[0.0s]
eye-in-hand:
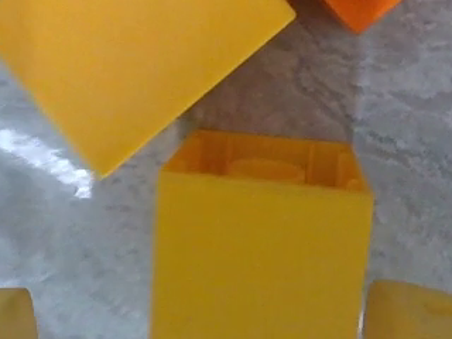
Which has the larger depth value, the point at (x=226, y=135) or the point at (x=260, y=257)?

the point at (x=226, y=135)

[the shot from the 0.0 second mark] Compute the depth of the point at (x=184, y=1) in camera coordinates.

roughly 0.075 meters

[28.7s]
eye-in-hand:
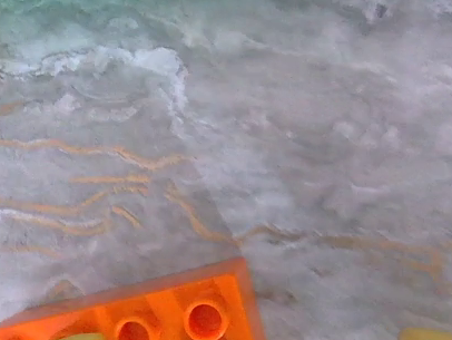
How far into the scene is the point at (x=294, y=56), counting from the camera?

roughly 0.110 meters

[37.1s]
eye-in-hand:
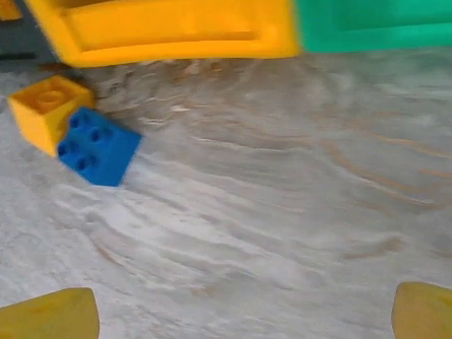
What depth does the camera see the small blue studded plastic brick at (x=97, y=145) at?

roughly 0.198 meters

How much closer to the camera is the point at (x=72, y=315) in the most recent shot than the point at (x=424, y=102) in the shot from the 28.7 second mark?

0.021 meters

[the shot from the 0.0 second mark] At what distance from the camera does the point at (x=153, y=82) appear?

roughly 0.079 meters

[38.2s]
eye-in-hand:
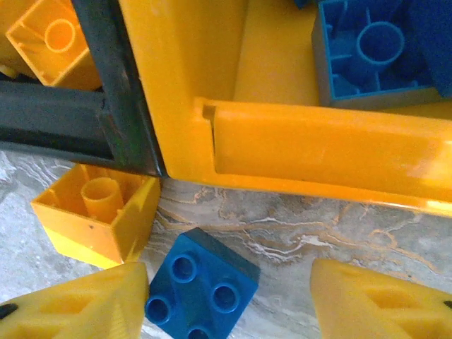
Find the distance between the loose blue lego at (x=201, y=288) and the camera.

roughly 0.090 meters

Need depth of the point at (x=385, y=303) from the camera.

roughly 0.072 meters

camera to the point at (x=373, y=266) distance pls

roughly 0.101 meters

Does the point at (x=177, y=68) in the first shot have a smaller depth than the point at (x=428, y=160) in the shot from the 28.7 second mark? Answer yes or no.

yes

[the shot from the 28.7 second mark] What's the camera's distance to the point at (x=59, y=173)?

roughly 0.120 meters

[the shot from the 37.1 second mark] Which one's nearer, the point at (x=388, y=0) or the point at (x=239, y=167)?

the point at (x=388, y=0)

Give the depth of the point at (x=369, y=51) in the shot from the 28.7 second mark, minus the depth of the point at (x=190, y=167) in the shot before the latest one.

-0.092 meters

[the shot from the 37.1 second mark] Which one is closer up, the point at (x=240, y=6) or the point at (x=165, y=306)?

the point at (x=240, y=6)

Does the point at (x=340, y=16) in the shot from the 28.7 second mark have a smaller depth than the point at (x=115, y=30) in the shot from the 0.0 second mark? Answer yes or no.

no

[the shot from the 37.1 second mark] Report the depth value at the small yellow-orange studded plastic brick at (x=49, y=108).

roughly 0.216 meters

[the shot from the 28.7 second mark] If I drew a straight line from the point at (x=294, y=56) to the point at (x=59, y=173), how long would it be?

roughly 0.070 meters

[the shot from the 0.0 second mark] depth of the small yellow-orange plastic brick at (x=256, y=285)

roughly 0.085 meters

